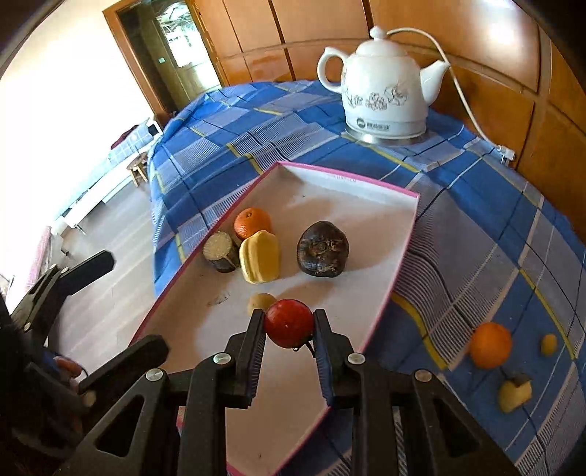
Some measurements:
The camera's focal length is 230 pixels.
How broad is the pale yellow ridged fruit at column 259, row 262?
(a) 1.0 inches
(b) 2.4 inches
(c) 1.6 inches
(c) 1.6 inches
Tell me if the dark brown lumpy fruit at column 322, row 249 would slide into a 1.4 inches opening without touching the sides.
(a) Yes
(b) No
(b) No
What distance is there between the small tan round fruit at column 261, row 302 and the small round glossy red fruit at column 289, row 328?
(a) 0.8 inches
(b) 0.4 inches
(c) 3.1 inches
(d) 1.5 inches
(c) 3.1 inches
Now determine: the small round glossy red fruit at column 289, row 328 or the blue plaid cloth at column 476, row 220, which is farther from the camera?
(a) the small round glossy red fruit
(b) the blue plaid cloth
(b) the blue plaid cloth
